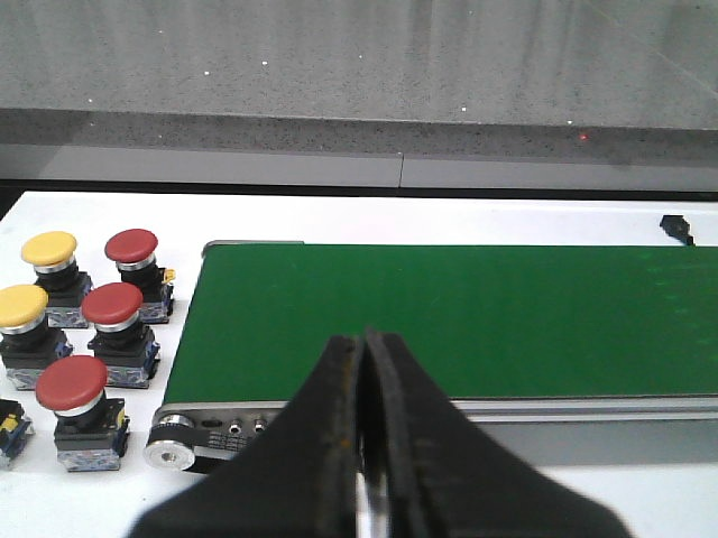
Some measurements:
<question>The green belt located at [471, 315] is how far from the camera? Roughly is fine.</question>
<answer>roughly 38 cm</answer>
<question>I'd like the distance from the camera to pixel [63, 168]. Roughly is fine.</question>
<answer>roughly 60 cm</answer>
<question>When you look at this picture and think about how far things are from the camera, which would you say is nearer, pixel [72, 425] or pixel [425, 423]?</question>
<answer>pixel [425, 423]</answer>
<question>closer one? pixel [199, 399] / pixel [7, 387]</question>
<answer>pixel [199, 399]</answer>
